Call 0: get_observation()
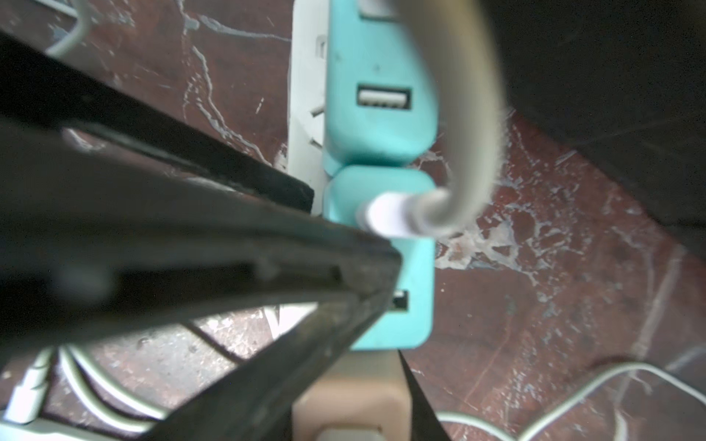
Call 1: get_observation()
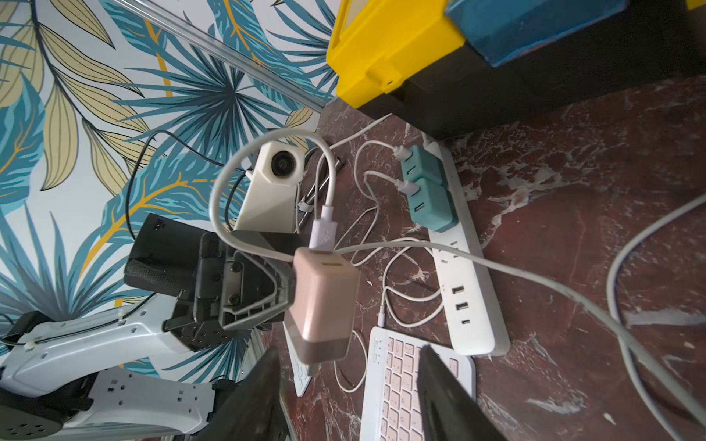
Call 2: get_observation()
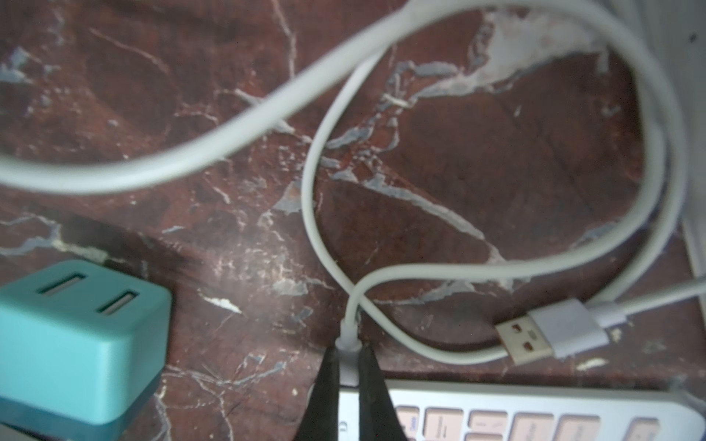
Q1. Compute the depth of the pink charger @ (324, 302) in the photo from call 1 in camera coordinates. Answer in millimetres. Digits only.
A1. 122

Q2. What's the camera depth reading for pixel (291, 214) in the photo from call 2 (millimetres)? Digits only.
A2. 84

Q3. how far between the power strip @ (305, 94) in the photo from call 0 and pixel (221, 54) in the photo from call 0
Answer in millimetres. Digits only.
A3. 56

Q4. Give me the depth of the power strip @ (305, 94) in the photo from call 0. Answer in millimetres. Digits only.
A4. 99

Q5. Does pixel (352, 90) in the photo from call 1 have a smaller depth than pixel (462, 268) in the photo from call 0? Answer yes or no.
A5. no

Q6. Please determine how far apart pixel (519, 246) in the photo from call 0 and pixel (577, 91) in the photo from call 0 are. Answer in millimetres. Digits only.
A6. 73

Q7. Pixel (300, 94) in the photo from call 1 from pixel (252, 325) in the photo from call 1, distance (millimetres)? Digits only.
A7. 801

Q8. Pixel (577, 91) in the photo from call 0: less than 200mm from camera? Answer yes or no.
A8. yes

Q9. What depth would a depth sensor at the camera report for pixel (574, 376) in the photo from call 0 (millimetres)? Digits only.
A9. 144

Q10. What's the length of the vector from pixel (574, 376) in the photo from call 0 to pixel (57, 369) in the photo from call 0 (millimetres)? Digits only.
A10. 271

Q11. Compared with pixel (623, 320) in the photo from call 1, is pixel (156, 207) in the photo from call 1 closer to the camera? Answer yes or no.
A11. no

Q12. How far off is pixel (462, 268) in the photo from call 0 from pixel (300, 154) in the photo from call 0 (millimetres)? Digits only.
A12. 102

